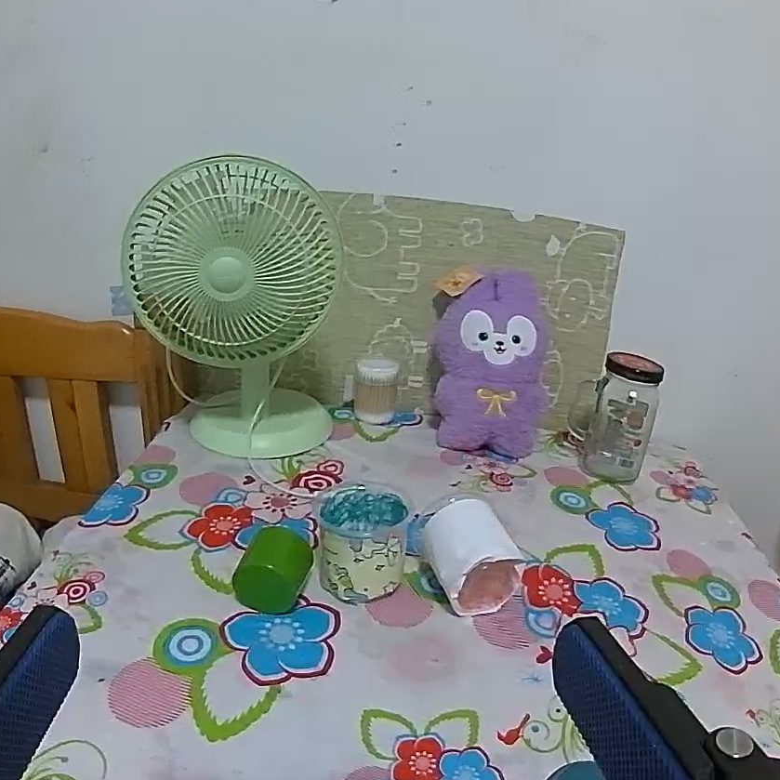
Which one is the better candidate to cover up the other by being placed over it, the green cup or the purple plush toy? the purple plush toy
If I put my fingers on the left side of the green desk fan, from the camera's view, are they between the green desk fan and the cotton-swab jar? no
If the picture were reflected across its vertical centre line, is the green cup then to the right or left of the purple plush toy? right
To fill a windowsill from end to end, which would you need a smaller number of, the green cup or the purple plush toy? the purple plush toy
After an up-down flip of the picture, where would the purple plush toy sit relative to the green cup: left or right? right
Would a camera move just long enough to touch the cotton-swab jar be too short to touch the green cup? no
